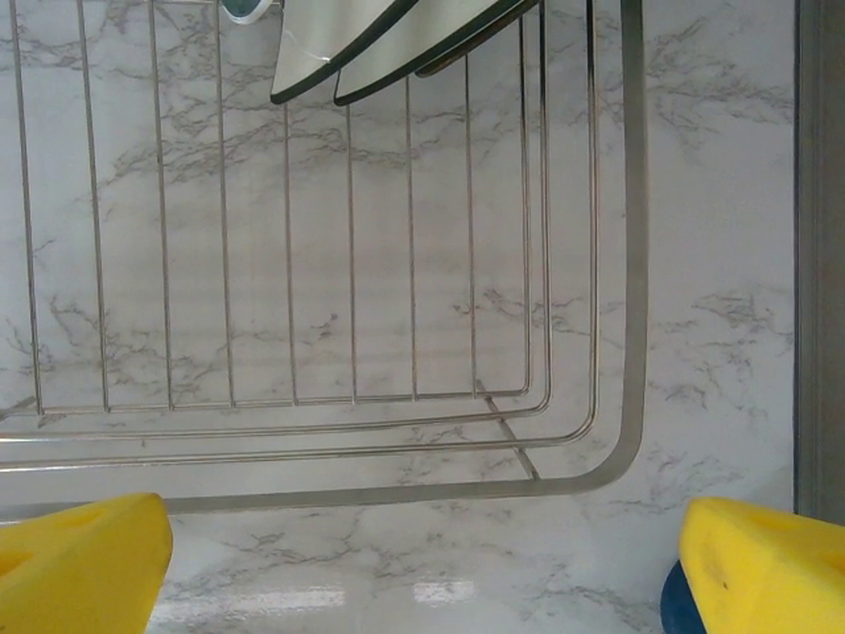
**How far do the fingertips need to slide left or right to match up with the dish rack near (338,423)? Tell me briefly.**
Around 4.8 centimeters to the left.

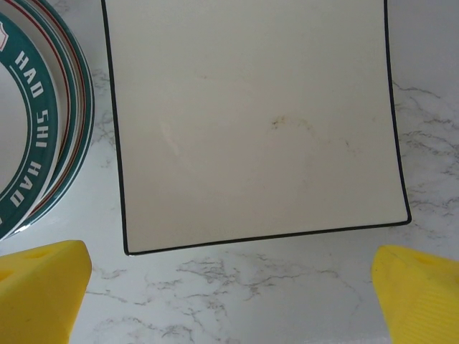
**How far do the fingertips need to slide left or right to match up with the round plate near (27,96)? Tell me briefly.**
Around 13.8 centimeters to the left.

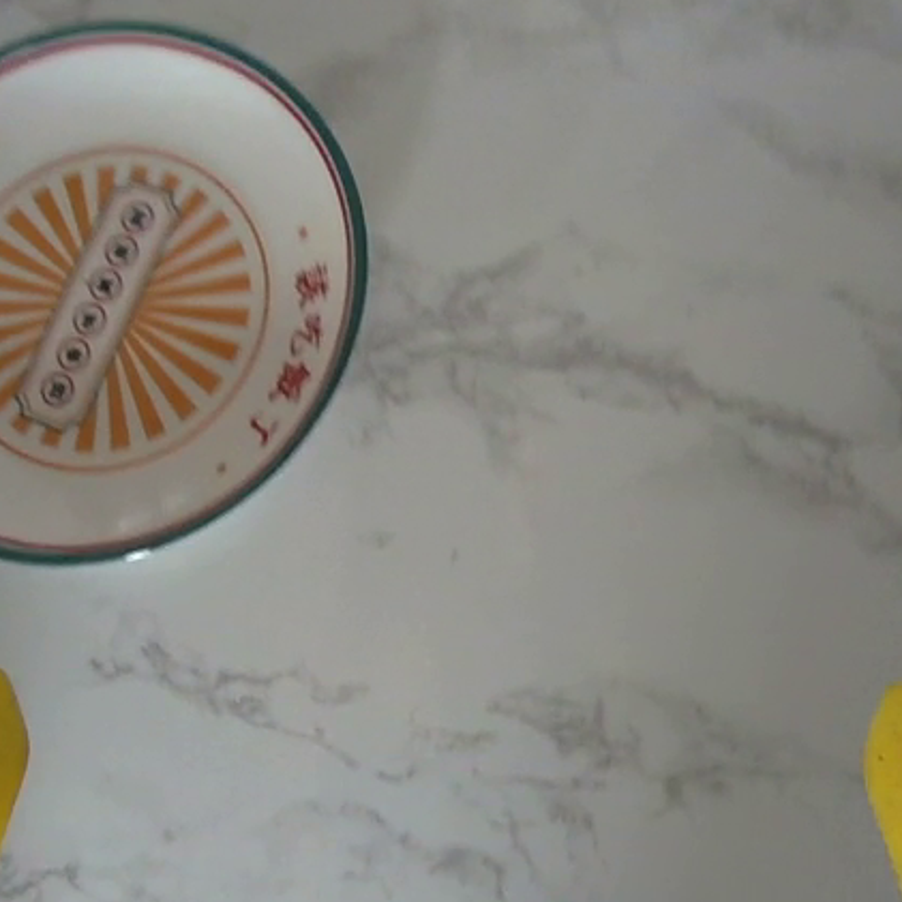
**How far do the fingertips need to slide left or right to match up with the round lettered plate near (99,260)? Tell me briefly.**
Around 13.1 centimeters to the left.

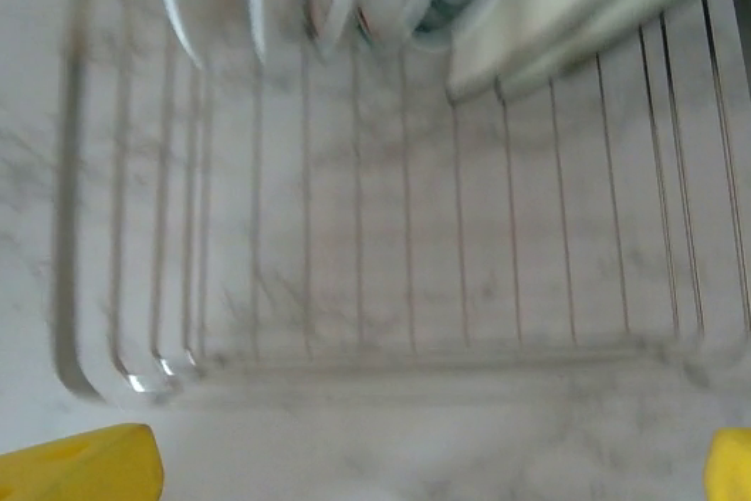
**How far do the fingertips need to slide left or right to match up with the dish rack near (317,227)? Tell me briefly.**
Around 7.3 centimeters to the left.

